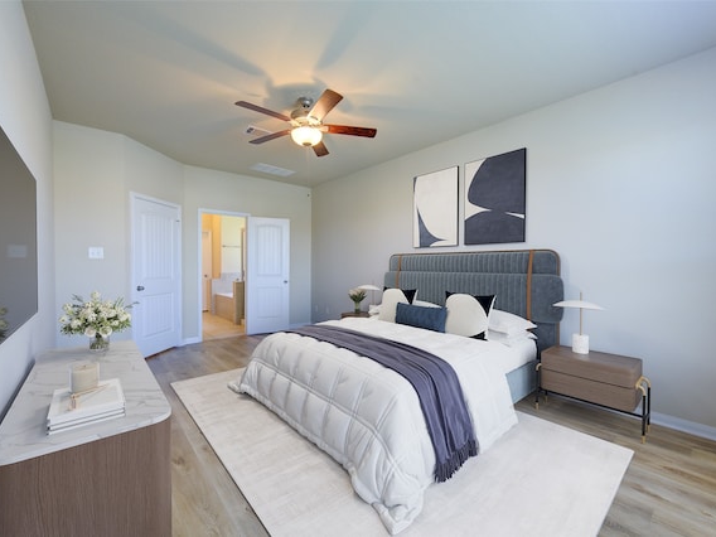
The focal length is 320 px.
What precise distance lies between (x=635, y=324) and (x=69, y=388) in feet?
12.9

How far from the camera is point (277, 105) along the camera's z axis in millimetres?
3129

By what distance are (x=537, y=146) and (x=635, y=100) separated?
80 centimetres

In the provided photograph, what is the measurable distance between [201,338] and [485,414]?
15.2ft

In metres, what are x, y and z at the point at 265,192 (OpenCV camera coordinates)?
(-1.76, -1.44, 6.01)

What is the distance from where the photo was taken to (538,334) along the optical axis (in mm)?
3196

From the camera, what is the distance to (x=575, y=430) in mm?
2510

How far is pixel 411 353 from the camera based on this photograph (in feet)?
7.82

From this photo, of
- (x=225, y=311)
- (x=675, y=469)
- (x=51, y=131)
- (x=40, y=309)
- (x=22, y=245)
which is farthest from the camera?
(x=225, y=311)

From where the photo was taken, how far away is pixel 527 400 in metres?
3.08

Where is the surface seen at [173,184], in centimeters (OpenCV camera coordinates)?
(-280, -127, 481)

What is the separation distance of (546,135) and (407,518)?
138 inches

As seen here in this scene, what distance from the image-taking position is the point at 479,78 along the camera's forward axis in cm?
274

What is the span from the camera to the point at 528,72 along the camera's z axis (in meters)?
2.65

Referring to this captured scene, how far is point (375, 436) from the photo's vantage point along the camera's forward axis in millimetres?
1834

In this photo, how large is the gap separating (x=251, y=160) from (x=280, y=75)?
2430mm

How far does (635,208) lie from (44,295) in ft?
16.8

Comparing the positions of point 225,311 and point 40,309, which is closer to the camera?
point 40,309

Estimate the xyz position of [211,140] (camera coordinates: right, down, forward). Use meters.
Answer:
(-1.88, -1.64, 4.06)

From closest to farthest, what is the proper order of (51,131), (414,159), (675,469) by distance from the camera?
(675,469) → (51,131) → (414,159)

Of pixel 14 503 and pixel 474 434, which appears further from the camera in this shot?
pixel 474 434

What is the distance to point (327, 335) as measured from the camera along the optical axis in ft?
9.44

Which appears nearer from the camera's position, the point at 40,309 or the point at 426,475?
the point at 426,475
